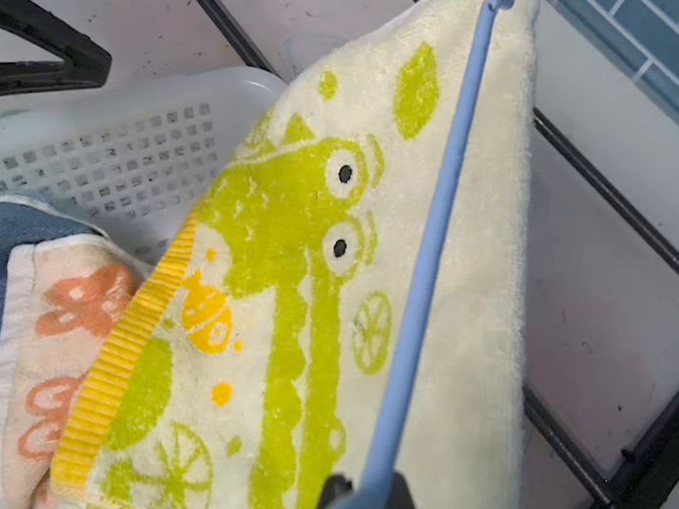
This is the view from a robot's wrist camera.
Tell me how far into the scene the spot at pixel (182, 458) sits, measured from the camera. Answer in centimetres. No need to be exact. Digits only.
28

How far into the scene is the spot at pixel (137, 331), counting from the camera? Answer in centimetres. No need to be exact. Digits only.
30

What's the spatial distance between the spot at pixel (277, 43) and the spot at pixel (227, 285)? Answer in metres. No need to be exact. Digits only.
0.29

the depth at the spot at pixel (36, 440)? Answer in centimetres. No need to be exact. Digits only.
29

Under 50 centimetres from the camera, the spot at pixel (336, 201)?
Yes.

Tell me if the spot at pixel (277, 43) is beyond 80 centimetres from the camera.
No.

